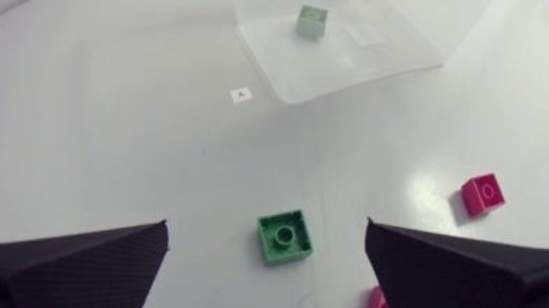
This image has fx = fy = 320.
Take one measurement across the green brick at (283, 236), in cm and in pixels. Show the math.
True size: about 3.4 cm
Edge pixels: (260, 242), (307, 232)
Apparent size = sqrt((307 - 260)^2 + (242 - 232)^2) = 48 px
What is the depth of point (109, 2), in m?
0.38
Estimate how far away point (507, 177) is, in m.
0.26
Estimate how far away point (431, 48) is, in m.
0.29
